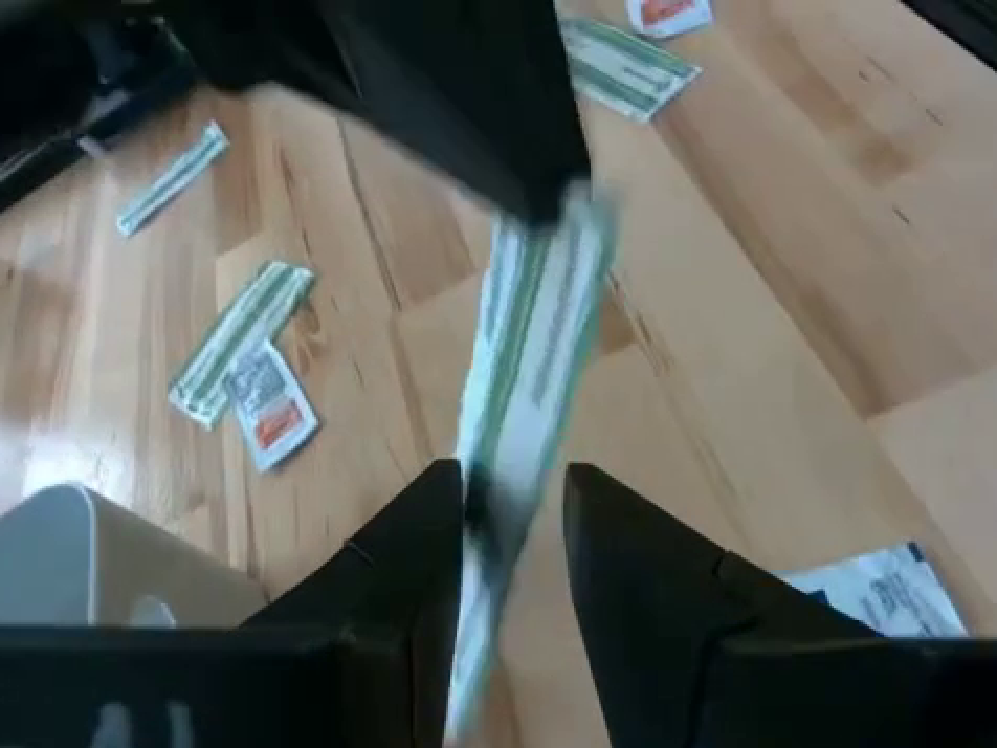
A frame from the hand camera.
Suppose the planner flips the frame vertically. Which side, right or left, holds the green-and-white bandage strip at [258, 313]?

left

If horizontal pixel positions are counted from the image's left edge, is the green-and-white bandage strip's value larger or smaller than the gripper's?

smaller

